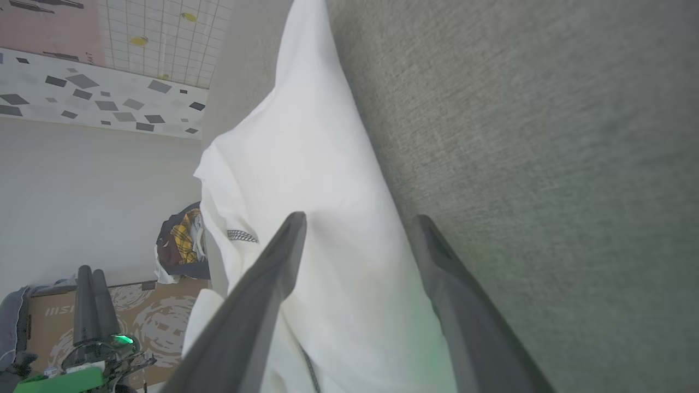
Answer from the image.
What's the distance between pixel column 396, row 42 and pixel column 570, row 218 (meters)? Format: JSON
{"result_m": 0.098}
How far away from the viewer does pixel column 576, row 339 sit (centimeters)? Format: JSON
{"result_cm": 7.6}
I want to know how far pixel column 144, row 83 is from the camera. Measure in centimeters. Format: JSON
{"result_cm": 114.2}
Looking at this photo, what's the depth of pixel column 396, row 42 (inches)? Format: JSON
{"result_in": 4.8}
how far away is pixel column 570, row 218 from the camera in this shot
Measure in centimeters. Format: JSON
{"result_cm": 7.7}
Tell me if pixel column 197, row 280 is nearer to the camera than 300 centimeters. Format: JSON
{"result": true}
